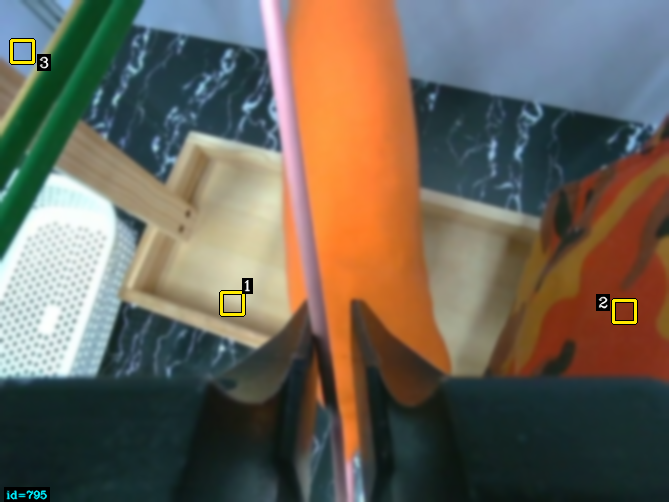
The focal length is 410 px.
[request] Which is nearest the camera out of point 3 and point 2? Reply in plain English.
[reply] Looking at point 3 and point 2, the camera sits closer to point 2.
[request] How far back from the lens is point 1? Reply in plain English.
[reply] Point 1 is at a depth of 0.525 m.
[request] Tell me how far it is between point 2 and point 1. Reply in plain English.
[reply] The distance separating point 2 and point 1 is roughly 0.430 m.
